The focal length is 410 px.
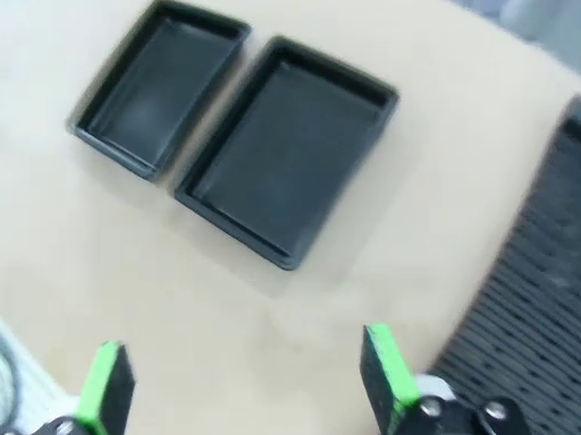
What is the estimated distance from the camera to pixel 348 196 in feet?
1.221

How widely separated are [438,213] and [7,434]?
352 mm

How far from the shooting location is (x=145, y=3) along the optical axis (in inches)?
18.17

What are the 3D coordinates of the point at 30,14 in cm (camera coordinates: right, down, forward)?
(-41.1, -33.5, 50.8)

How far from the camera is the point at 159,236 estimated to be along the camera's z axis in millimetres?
394

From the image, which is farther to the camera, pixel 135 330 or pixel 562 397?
pixel 135 330

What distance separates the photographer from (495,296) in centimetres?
31.2

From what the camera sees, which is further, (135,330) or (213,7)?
(213,7)

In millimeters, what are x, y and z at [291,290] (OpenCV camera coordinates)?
(1, 65, 362)

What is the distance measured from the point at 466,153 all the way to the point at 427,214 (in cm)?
7.3

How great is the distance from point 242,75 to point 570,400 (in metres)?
0.453

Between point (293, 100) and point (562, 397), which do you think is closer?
point (562, 397)

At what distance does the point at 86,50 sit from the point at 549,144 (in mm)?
555

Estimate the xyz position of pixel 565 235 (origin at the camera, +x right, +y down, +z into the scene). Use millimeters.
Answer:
(247, 13, 310)

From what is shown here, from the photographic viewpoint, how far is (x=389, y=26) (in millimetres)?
399

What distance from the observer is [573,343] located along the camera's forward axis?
11.38 inches

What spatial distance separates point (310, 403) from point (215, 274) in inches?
5.83

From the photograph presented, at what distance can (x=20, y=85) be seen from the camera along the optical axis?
475 mm

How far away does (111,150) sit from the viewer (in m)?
0.388

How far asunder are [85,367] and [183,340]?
124mm

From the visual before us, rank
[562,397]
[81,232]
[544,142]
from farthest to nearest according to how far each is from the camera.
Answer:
[81,232]
[544,142]
[562,397]

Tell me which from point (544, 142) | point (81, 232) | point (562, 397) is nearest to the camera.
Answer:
point (562, 397)

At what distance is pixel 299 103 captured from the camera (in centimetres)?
39.6
